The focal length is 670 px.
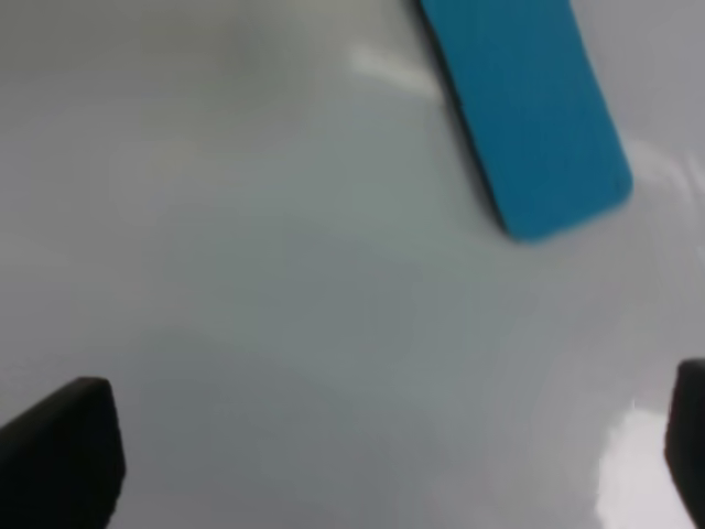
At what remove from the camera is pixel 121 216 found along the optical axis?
237 millimetres

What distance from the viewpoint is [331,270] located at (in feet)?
0.785

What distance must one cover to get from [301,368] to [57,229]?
0.099 metres

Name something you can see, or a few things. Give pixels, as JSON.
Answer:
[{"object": "eraser", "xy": [523, 110]}]

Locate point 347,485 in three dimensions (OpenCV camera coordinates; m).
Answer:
(-0.004, 0.081, 0.250)

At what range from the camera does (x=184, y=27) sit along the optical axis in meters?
0.230

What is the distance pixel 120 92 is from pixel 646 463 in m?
0.235

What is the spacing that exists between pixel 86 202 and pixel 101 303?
36mm

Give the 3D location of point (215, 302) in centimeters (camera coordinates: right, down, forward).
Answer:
(-5.2, 1.2, 24.1)

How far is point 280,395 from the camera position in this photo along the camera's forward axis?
246 millimetres

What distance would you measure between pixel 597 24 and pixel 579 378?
12.8 cm

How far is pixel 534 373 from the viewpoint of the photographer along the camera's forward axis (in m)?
0.247

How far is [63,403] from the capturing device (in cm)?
11.1

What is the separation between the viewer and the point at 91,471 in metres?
0.113

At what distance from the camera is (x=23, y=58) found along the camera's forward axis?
231 millimetres
